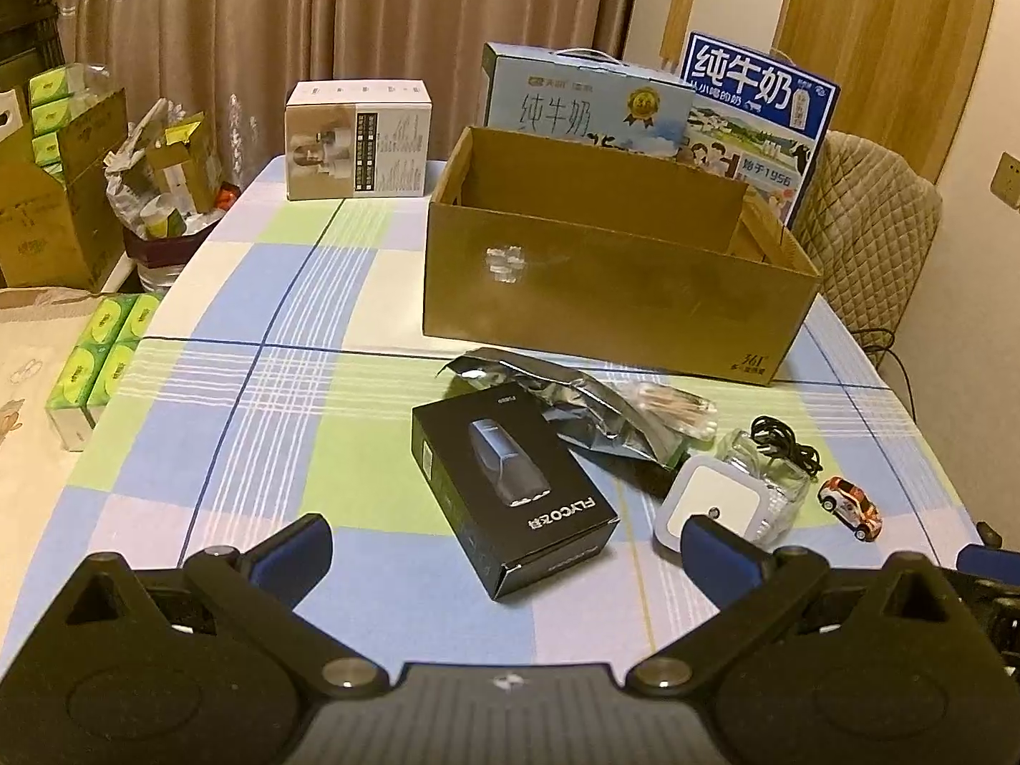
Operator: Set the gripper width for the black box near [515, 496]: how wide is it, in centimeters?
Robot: About 8.4cm
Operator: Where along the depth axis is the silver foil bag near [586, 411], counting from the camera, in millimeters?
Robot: About 364mm
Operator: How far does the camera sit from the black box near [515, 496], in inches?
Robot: About 11.7in
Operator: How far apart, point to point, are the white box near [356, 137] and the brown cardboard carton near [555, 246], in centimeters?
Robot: About 35.1cm
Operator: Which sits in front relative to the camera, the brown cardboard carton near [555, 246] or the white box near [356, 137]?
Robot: The brown cardboard carton
